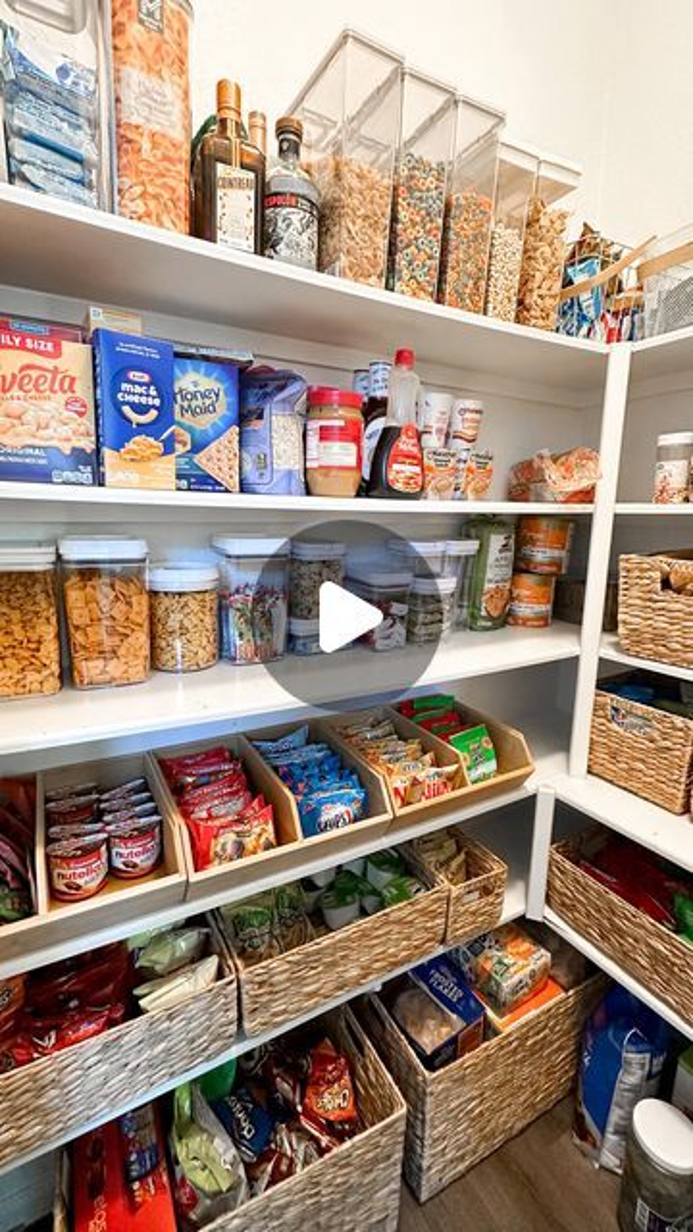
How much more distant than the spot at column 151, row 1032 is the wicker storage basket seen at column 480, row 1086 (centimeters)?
23.9 cm
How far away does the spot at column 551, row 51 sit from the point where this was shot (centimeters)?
103.6 cm
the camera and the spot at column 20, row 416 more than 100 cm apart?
no
